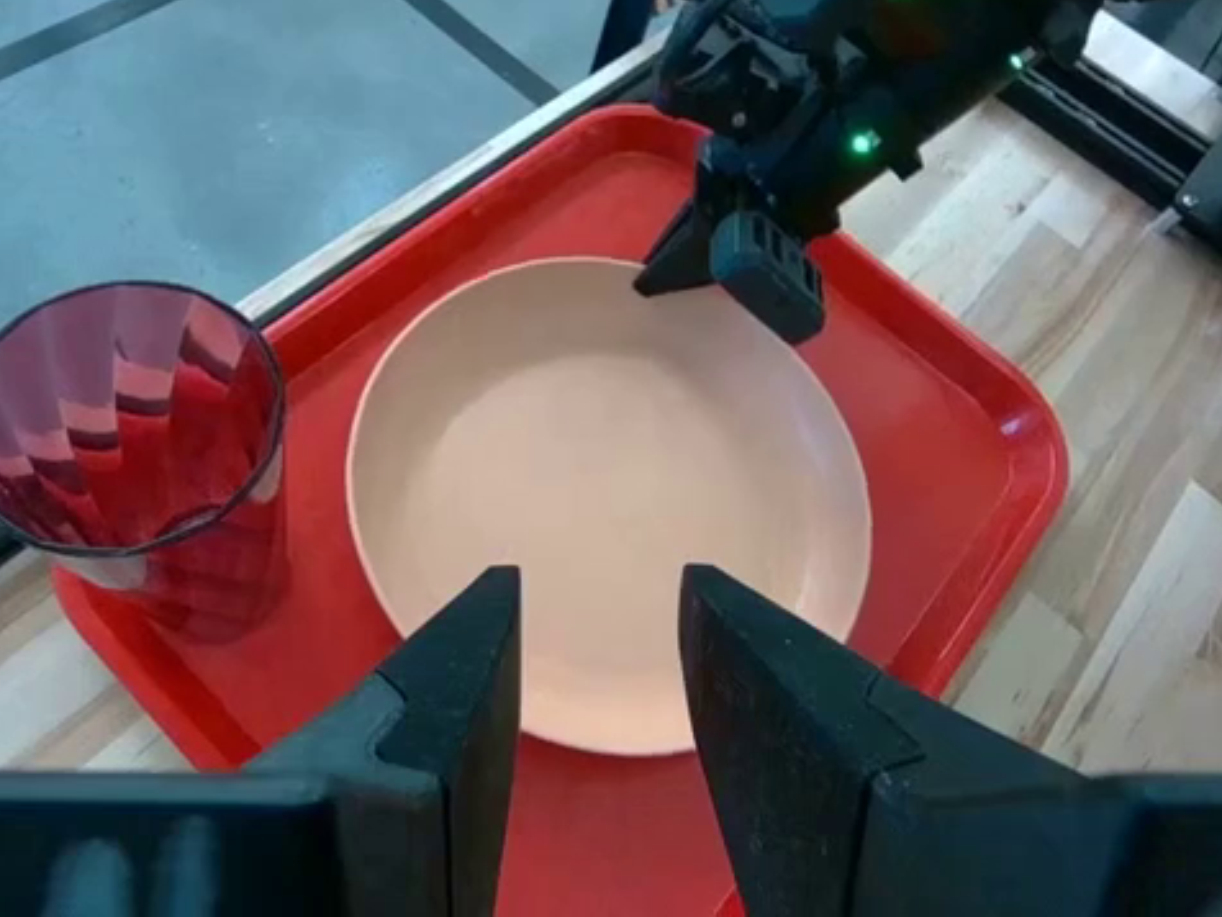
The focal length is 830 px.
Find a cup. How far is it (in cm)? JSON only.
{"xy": [114, 427], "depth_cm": 29.2}
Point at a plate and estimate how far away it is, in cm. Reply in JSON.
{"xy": [599, 432], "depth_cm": 43.6}
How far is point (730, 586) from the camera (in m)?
0.10
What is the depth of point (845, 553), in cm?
40.4
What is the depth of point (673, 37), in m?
0.36
